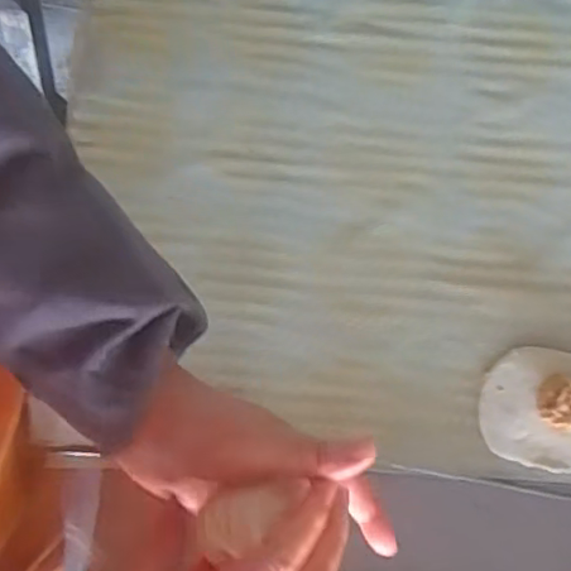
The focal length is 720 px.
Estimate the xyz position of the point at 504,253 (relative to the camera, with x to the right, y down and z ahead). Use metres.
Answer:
(0.171, -0.026, 0.549)

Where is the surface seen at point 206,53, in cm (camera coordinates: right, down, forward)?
(-6.4, -19.2, 58.8)

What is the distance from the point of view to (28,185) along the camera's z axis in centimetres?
35.7

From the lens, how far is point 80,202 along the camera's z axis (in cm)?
36.5

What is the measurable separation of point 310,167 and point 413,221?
0.094m

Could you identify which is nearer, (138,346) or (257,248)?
(138,346)

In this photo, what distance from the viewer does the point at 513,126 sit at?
55.4cm

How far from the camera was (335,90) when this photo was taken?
57.6cm

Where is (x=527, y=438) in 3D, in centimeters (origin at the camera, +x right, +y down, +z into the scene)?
(17.9, 11.2, 52.8)

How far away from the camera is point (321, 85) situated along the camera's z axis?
0.577m

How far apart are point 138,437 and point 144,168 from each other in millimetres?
281

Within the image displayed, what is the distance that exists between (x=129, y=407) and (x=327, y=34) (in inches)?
14.20

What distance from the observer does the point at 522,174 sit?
1.815ft

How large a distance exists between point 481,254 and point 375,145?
0.397 feet

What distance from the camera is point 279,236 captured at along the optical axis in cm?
57.3

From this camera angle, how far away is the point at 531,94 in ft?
1.824

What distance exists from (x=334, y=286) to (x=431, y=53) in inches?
8.11

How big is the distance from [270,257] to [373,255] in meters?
0.081

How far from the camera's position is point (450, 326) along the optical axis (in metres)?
0.548

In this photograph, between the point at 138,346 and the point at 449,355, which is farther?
the point at 449,355
